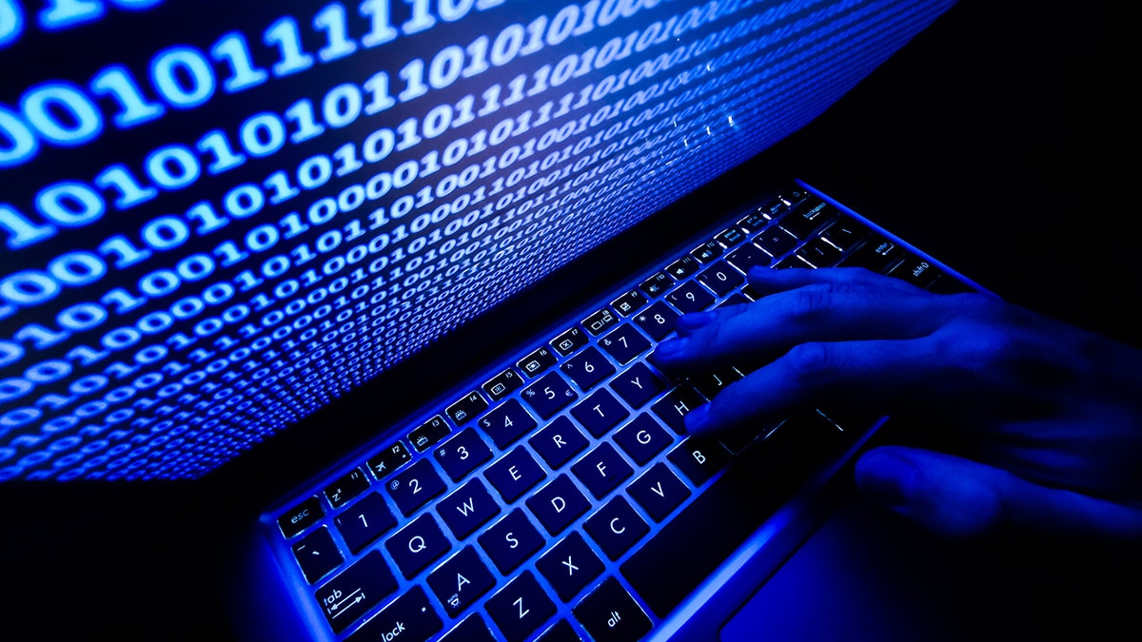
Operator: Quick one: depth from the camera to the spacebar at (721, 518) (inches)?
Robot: Around 7.1 inches.
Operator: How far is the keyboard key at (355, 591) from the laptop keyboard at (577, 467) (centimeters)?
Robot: Roughly 7.5 centimeters.
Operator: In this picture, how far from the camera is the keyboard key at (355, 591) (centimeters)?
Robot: Roughly 16.5 centimeters from the viewpoint.
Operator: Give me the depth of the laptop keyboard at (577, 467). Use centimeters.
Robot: 18.9 centimeters from the camera.
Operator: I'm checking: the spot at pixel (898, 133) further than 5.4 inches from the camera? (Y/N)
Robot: Y
